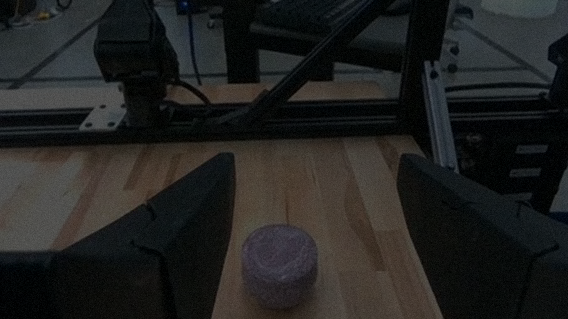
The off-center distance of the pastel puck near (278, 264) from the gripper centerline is 13 mm to the left.
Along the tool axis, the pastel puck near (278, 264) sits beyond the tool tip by 152 mm.
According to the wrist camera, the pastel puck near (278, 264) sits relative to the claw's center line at 169 mm down.
